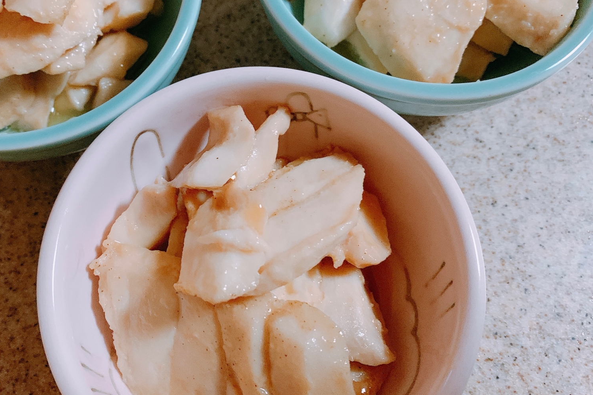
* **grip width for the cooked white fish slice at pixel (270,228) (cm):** 2.6
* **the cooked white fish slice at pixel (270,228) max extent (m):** 0.051
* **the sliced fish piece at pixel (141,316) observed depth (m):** 0.175
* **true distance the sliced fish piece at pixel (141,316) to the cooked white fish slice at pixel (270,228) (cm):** 3.8
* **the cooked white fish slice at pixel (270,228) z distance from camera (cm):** 17.0
